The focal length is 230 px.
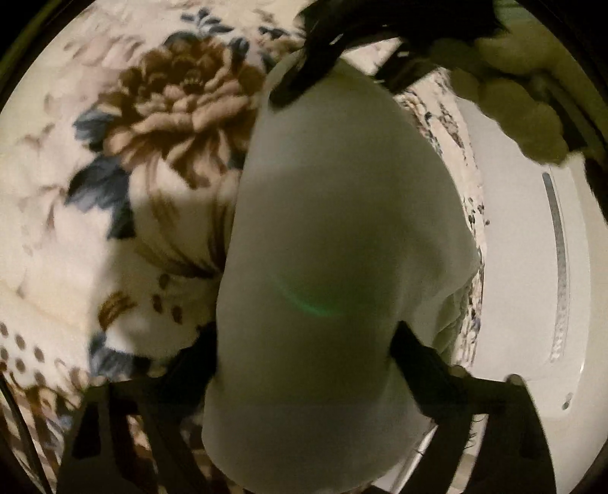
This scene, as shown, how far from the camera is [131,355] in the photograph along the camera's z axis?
9.3cm

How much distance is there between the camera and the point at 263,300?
8.9 centimetres

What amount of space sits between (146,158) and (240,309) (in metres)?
0.109

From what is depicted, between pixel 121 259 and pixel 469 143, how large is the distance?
1035mm

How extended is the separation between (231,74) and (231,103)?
3.3cm

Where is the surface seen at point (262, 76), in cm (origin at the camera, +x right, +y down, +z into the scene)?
(-4.0, -15.9, 15.3)

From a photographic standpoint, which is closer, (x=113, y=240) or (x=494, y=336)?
(x=113, y=240)

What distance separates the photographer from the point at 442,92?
56.1 centimetres

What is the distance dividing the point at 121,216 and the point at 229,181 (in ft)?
0.246

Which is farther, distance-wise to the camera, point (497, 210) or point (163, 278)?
point (497, 210)

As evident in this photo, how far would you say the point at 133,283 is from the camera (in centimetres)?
9.9

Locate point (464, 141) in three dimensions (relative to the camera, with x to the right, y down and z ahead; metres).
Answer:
(0.569, -0.418, 0.607)

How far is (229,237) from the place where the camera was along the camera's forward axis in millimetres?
140

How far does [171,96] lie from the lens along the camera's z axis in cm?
11.2

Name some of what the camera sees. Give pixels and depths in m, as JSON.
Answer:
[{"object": "floral blanket", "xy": [152, 133], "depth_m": 0.106}, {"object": "pants", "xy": [342, 247], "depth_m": 0.093}]

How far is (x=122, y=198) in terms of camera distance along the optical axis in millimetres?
97

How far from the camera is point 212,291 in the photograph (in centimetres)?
12.9

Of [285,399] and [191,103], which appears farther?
[191,103]
